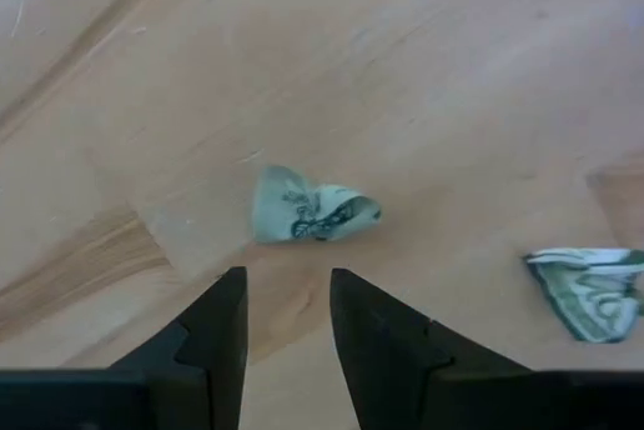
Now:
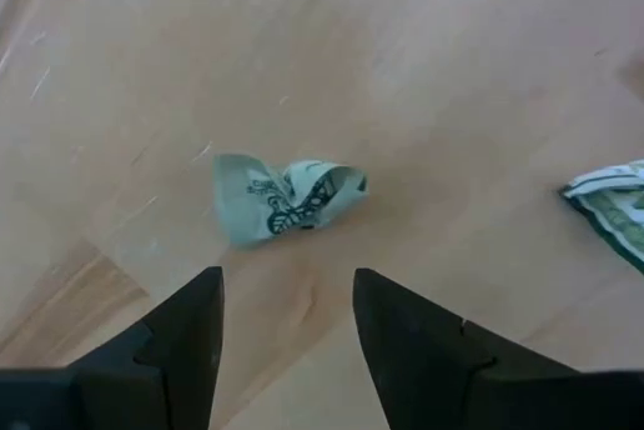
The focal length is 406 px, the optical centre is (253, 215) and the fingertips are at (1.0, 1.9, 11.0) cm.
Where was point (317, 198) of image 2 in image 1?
[337, 216]
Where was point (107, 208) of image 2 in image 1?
[156, 183]
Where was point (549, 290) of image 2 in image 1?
[500, 335]
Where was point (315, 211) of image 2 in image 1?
[332, 227]
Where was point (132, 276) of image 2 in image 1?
[161, 246]
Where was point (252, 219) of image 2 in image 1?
[279, 221]
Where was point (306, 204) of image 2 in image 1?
[327, 219]
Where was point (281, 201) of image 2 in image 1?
[307, 212]
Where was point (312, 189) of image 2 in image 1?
[336, 209]
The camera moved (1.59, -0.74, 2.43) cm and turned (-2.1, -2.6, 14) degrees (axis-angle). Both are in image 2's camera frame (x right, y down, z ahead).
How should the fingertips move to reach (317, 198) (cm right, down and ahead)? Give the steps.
Match in image 1: (337, 216)
Lens distortion: small
Without the rotation = (337, 216) rotated by (2.1, 2.6, -14) degrees = (352, 178)
Shift in x = 352 - 317 = 35 px
Pixels from centre = 352 - 253 = 99 px
Depth = (focal length * move right - pixels from centre * move ahead) / shift = (406 * 1.59 - 99 * 2.43) / 35 = (645.54 - 240.57) / 35 = 404.97 / 35 = 11.6 cm
Right of the camera = (x - centre x) * depth / focal length = (317 - 253) * 11.6 / 406 = 1.8 cm
Down from the camera = (y - centre y) * depth / focal length = (198 - 215) * 11.6 / 406 = -0.5 cm
Offset = (right, down, depth) - fingertips = (1.8, -0.5, 11.6) - (1.0, 1.9, 11.0) = (0.8, -2.4, 0.6) cm
Between the fingers? no
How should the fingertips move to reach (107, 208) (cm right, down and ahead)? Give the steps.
Match in image 1: (156, 183)
Lens distortion: small
Without the rotation = (156, 183) rotated by (2.1, 2.6, -14) degrees = (168, 191)
Shift in x = 168 - 107 = 61 px
Pixels from centre = 168 - 253 = -85 px
Depth = (focal length * move right - pixels from centre * move ahead) / shift = (406 * 1.59 - (-85) * 2.43) / 61 = (645.54 - (-206.55)) / 61 = 852.09 / 61 = 14.0 cm
Right of the camera = (x - centre x) * depth / focal length = (107 - 253) * 14.0 / 406 = -5.0 cm
Down from the camera = (y - centre y) * depth / focal length = (208 - 215) * 14.0 / 406 = -0.2 cm
Offset = (right, down, depth) - fingertips = (-5.0, -0.2, 14.0) - (1.0, 1.9, 11.0) = (-6.0, -2.1, 3.0) cm
Between the fingers? no
